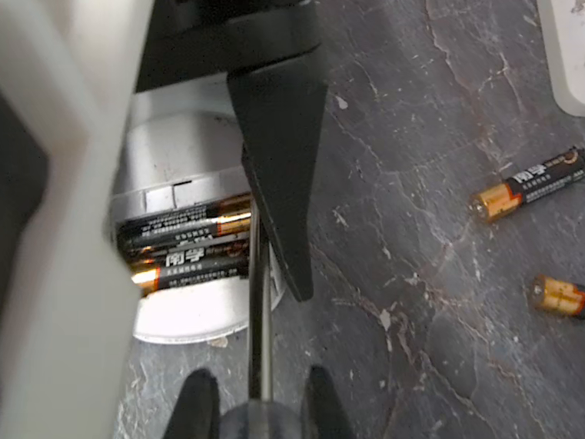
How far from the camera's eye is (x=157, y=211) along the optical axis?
0.162m

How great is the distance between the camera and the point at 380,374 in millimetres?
177

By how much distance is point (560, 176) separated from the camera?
0.600 ft

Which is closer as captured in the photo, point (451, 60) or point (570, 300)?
point (570, 300)

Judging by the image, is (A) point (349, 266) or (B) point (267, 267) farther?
(A) point (349, 266)

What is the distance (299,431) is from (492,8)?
0.179 meters

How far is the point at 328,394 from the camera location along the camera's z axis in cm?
8.8

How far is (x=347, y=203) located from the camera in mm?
185

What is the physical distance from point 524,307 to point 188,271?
111 millimetres

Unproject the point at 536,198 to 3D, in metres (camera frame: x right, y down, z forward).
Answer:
(0.082, -0.008, 0.183)

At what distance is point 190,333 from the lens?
0.157 metres

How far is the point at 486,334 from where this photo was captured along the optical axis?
18.2 centimetres

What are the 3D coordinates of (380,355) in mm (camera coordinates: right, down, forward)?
(27, 38, 178)

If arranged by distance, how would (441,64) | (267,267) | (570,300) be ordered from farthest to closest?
(441,64) > (570,300) > (267,267)

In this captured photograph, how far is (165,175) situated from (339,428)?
0.104m

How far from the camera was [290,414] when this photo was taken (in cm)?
9.3

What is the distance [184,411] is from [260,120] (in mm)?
51

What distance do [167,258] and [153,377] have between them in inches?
1.42

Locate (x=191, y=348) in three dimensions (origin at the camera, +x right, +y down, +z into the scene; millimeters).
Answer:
(-33, 36, 173)

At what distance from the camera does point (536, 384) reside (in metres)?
0.181

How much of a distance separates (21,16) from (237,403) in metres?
0.146

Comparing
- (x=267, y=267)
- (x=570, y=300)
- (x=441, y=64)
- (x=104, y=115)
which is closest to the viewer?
(x=104, y=115)

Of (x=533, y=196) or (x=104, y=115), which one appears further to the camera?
(x=533, y=196)
